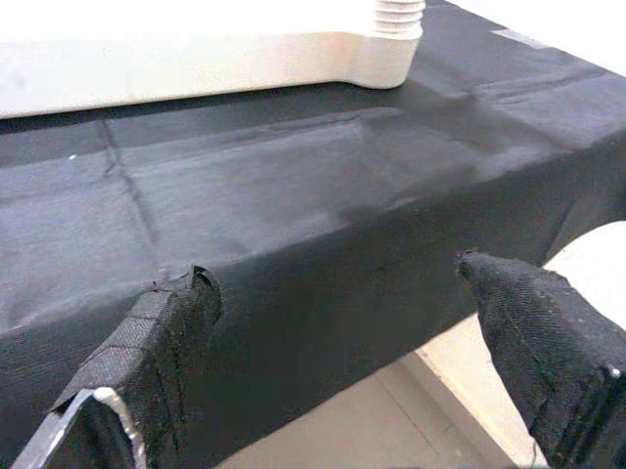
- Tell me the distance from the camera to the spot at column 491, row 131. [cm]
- Somewhere near 25.4 centimetres.
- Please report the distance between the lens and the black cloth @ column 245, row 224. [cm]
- Close to 16.5 centimetres.
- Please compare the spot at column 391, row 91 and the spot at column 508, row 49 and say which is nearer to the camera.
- I'd say the spot at column 391, row 91.
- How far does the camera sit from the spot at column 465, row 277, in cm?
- About 10.3 centimetres from the camera.
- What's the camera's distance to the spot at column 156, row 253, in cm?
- Roughly 14.8 centimetres.
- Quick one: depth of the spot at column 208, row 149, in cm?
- Depth: 20.3 centimetres.
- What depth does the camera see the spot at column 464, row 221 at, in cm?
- The spot at column 464, row 221 sits about 21.4 centimetres away.
